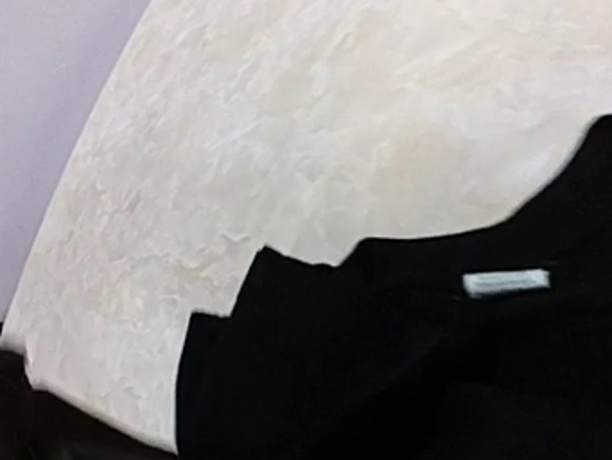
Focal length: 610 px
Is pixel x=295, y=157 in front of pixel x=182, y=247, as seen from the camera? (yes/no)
Yes.

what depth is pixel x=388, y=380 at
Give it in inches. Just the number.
8.7

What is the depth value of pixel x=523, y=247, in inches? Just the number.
8.7

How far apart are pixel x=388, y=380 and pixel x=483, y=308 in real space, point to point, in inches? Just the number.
1.8

